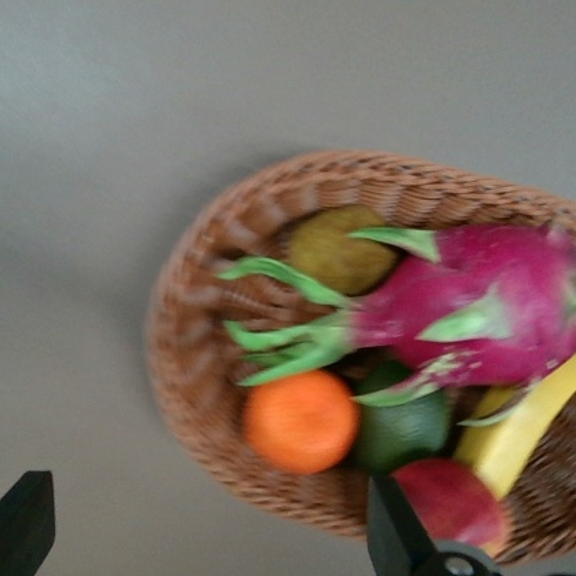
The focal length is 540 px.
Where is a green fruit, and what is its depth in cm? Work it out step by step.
Pixel: (349, 265)
Endpoints: (303, 222), (389, 269)
Apparent size = √((389 − 303)² + (269 − 222)²) = 98 px
Physical size ≈ 6.1 cm
Distance = focal length × physical size / apparent size = 540 × 6.1 / 98 = 33.6 cm
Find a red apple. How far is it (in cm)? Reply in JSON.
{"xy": [456, 509], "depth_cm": 29.4}
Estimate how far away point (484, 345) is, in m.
0.283
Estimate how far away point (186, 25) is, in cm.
36.5
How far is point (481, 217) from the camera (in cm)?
32.8
